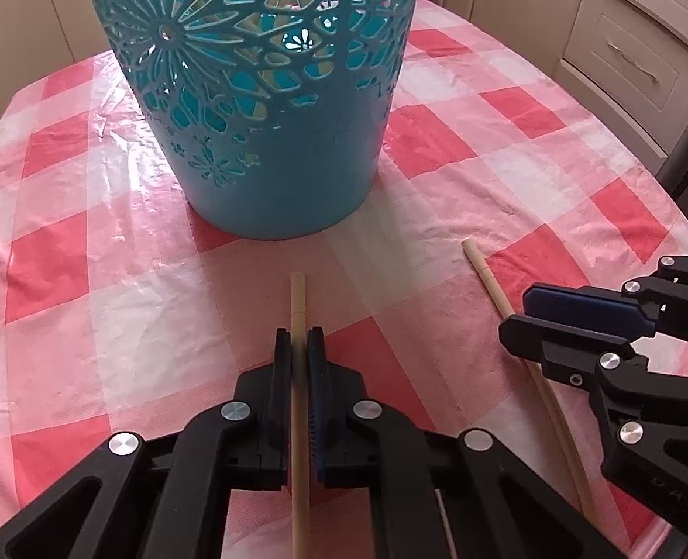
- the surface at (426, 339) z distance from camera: 13.7 cm.
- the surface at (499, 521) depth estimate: 5.0 cm.
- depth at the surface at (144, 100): 9.4 cm.
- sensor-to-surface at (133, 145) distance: 18.1 cm.
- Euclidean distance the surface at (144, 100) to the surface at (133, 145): 10.9 cm.
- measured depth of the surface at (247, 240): 15.4 cm.
